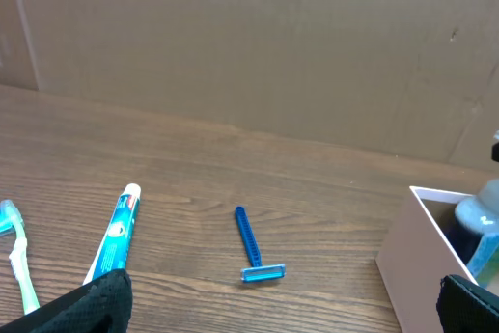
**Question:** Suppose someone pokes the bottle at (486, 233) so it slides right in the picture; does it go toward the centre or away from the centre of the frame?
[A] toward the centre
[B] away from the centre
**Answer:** B

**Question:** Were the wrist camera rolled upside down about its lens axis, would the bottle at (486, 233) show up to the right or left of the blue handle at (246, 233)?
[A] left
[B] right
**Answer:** A

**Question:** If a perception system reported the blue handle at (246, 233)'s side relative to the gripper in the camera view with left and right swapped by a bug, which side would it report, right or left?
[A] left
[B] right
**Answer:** B

